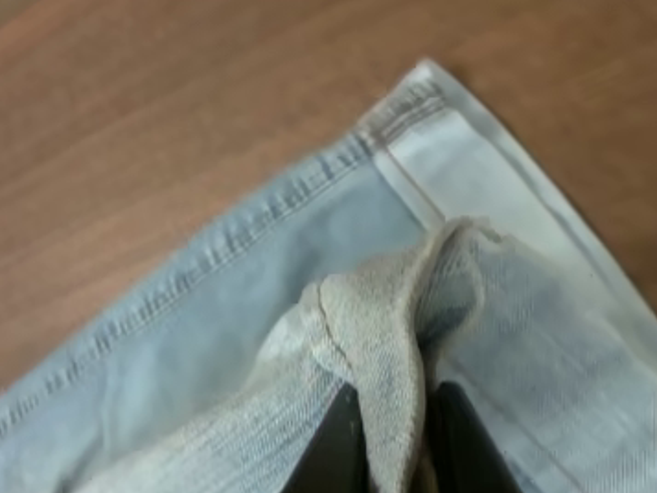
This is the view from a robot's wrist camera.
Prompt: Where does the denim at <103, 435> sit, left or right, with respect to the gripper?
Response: left

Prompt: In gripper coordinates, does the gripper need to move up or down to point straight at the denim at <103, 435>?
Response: down

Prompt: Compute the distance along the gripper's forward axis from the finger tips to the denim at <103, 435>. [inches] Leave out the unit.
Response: 4.1

